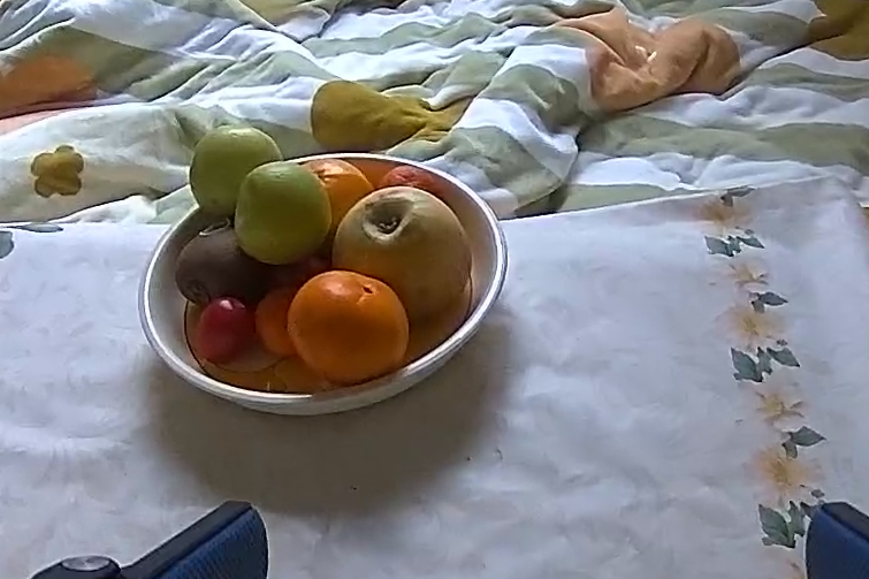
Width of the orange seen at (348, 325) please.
roughly 5.5 cm
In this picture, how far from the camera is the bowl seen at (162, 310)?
roughly 42.9 cm
